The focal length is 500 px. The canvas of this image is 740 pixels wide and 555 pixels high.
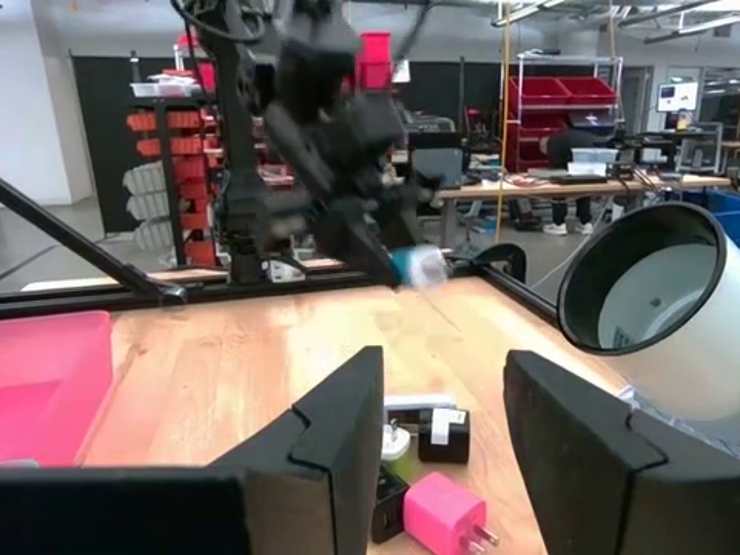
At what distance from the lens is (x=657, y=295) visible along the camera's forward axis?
0.36 m

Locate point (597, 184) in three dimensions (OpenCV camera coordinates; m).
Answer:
(1.162, -0.475, 2.483)

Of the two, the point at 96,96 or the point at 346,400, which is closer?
the point at 346,400

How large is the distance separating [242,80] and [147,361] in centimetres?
31.4

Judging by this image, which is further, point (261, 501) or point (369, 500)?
point (369, 500)

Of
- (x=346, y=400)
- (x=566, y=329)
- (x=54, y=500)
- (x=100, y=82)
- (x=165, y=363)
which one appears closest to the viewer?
(x=54, y=500)

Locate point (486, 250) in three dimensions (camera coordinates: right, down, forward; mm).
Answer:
(190, -44, 804)

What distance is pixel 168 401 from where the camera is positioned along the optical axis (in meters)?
0.47

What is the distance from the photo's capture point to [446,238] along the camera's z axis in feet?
8.57

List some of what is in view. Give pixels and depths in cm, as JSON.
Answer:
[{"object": "worktop", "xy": [224, 370], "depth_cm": 52.8}, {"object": "charger", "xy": [415, 267], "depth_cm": 37.9}]

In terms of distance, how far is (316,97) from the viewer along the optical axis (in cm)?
40.4

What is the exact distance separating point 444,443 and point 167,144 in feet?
8.13

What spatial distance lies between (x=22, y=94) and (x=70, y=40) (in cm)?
60.2

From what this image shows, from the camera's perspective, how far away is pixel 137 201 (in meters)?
2.57

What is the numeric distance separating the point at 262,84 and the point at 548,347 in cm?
39.8

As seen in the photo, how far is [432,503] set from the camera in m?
0.29

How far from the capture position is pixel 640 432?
0.210ft

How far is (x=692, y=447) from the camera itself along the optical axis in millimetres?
60
